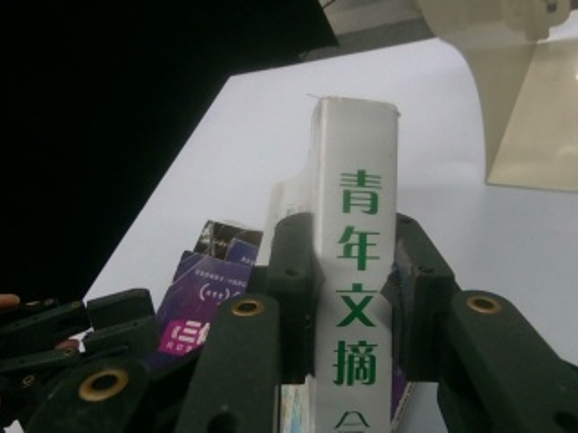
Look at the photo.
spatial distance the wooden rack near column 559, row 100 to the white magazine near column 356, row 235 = 25 centimetres
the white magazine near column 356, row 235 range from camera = 9 centimetres
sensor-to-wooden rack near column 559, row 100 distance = 26 centimetres
